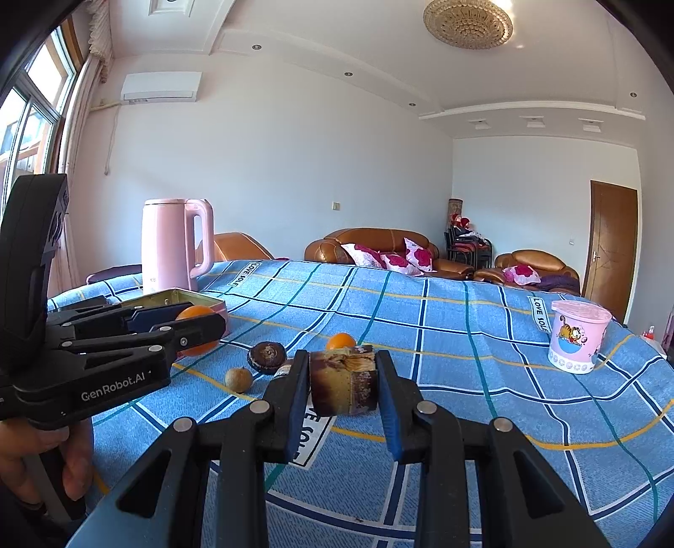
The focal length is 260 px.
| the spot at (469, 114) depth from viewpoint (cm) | 284 |
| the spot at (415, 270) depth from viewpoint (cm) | 277 |
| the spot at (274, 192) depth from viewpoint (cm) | 246 |
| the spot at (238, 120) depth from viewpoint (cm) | 203 |
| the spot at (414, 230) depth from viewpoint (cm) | 377 |
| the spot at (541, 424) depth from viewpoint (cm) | 16 |
